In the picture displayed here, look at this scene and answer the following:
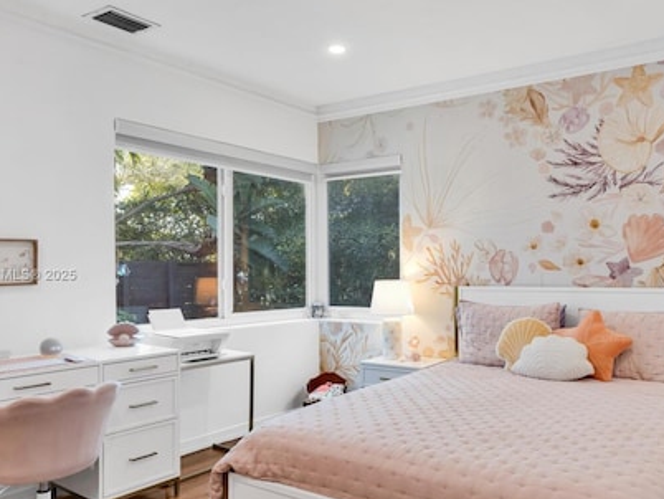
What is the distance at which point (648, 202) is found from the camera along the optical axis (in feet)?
11.3

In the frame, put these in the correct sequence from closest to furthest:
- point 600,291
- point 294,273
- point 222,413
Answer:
1. point 600,291
2. point 222,413
3. point 294,273

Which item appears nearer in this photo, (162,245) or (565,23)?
(565,23)

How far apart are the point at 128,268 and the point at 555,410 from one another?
2.70 m

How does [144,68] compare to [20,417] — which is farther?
[144,68]

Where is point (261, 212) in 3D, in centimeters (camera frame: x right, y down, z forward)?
(-53, -28, 471)

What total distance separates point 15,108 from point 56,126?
21 cm

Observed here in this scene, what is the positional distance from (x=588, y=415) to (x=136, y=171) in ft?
9.96

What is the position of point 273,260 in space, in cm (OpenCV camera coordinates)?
(-45, 9, 479)

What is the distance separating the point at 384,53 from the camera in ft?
12.3

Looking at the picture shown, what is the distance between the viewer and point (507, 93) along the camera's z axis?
405 cm

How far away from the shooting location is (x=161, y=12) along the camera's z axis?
3.25 metres

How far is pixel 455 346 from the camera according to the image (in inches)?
167

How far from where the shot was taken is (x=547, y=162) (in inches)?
152

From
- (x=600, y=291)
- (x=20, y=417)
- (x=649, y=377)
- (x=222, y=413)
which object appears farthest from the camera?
(x=222, y=413)

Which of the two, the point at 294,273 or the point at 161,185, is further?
the point at 294,273

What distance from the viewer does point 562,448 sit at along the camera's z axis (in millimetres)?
1916

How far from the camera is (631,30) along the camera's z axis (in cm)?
326

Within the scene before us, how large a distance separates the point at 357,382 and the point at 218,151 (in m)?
1.93

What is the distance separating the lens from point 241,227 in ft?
14.9

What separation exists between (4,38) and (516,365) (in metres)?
3.18

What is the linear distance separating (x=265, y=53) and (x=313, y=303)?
6.87 ft

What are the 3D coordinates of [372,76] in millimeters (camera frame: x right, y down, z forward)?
(297, -1210, 4208)
